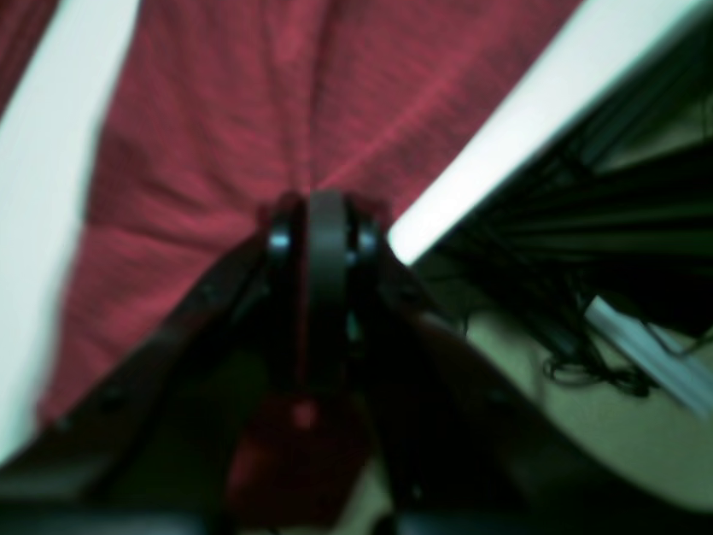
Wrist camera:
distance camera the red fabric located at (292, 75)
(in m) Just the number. 0.123
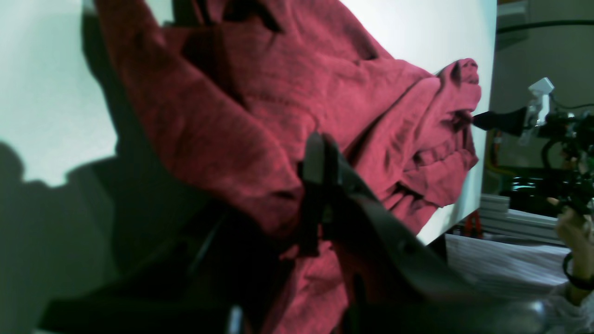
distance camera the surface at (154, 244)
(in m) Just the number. 0.103
